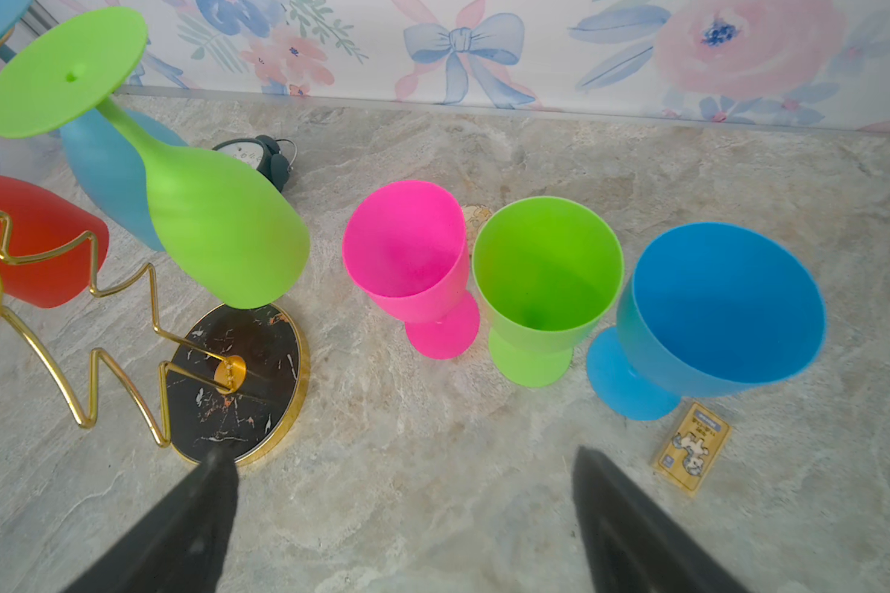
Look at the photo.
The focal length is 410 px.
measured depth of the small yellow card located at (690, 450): 0.30 meters
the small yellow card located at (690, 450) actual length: 0.06 meters
